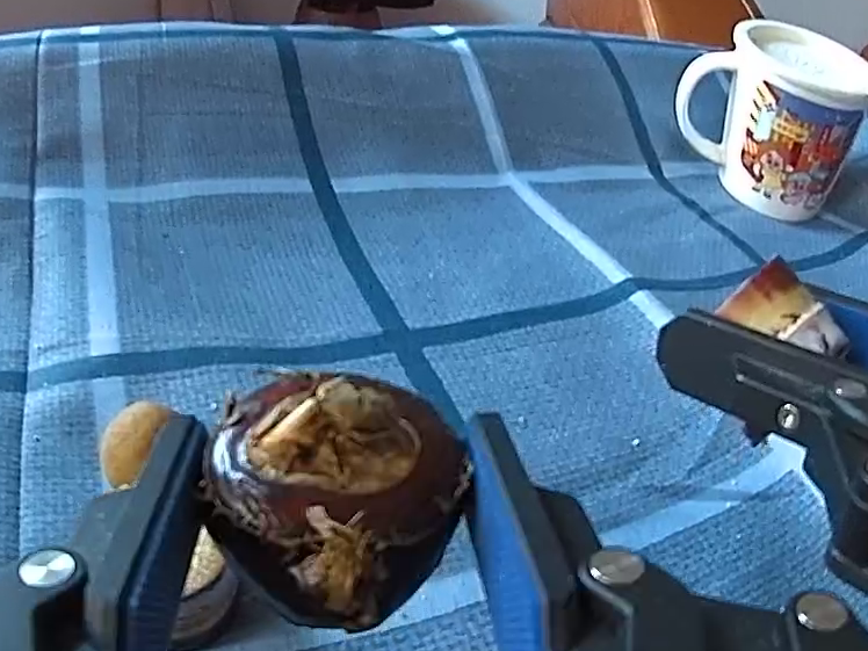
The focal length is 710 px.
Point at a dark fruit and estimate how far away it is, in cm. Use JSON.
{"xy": [337, 482], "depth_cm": 9.8}
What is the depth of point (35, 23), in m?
1.677
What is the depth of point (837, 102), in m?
0.307
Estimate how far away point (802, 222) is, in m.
0.363
